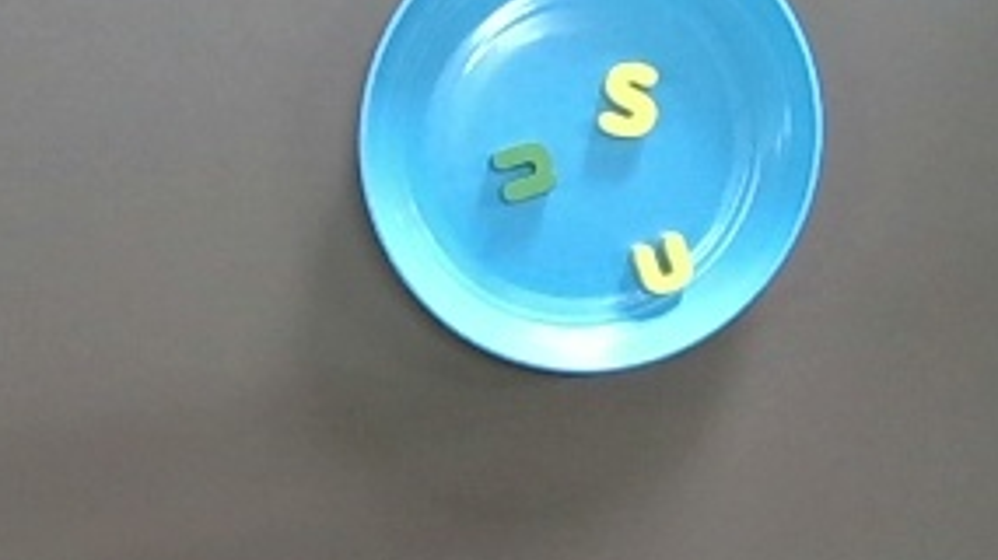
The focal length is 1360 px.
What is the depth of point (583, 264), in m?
0.59
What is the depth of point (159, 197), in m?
0.58
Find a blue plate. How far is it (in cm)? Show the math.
Location: (495, 78)
Edge pixels: (362, 134), (821, 134)
Apparent size = 821 − 362 = 459 px
Real size ≈ 19.5 cm
Distance from the camera = focal length × real size / apparent size = 1360 × 19.5 / 459 = 57.8 cm
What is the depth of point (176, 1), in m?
0.57
